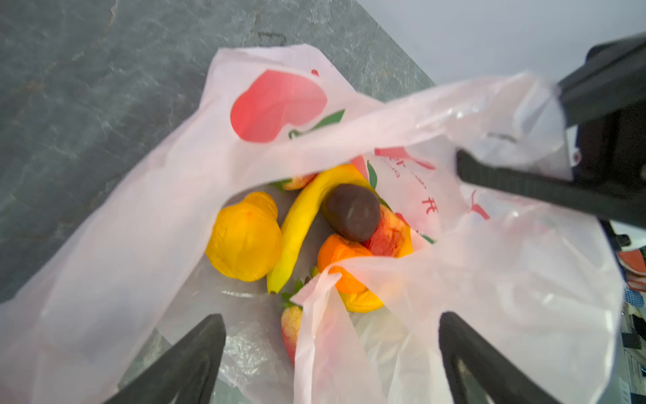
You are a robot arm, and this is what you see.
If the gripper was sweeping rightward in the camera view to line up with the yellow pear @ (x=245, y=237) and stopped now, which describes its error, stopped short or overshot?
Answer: overshot
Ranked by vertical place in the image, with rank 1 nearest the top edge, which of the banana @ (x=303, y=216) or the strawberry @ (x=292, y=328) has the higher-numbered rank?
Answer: the strawberry
